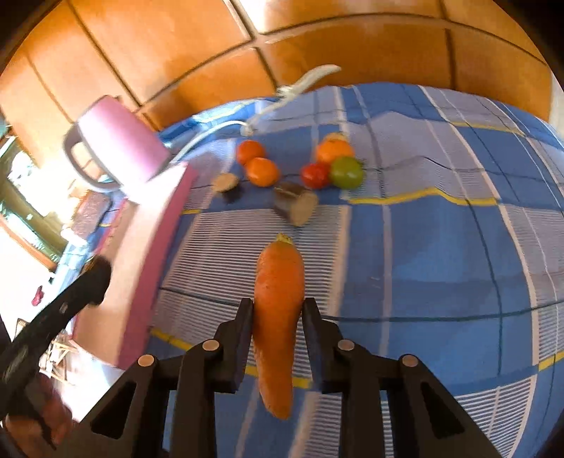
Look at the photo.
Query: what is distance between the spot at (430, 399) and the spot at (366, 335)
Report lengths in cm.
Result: 7.8 cm
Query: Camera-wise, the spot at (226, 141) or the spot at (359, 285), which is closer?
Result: The spot at (359, 285)
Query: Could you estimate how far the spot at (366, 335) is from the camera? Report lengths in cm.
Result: 12.2 cm
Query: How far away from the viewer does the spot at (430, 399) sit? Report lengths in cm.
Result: 4.5 cm
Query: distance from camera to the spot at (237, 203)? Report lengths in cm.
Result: 24.8 cm
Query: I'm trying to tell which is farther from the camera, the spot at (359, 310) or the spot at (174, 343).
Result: The spot at (174, 343)
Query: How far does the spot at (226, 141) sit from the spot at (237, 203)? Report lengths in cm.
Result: 14.8 cm
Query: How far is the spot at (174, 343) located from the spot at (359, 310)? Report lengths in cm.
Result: 16.0 cm
